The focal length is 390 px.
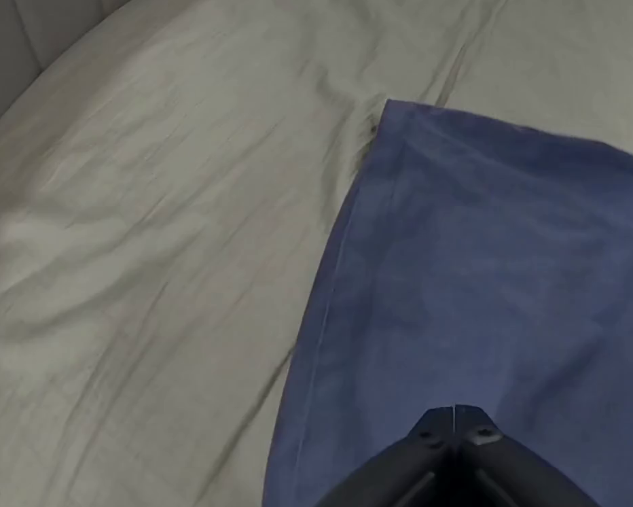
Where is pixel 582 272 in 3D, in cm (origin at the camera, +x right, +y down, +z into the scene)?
(14.2, 1.1, 17.4)

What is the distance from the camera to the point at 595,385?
0.142 meters

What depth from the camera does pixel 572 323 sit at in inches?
6.30

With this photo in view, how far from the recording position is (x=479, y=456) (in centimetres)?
7.7

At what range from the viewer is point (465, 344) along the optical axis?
166 millimetres

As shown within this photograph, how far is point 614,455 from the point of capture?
12.3 cm

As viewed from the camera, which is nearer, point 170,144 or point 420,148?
point 420,148

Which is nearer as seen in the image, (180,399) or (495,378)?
(495,378)

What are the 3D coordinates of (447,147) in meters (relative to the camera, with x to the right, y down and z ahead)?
(0.082, -0.069, 0.233)

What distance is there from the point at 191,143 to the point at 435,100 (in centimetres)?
18.3

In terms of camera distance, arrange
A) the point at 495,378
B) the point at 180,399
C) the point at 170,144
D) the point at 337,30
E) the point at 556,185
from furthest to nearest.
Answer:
the point at 337,30 > the point at 170,144 > the point at 556,185 > the point at 180,399 > the point at 495,378

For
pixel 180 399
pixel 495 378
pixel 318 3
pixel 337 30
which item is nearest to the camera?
pixel 495 378

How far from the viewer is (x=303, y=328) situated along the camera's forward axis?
185 millimetres

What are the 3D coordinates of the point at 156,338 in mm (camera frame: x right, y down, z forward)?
(-87, 43, 197)

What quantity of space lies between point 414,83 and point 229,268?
0.647 ft

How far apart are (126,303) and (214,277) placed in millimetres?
57

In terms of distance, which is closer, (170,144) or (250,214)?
(250,214)

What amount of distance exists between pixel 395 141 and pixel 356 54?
125 millimetres

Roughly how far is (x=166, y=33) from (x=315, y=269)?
0.384 metres

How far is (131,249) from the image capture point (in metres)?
0.232

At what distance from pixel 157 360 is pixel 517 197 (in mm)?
221

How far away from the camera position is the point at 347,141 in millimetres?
252

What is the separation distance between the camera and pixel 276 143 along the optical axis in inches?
10.23
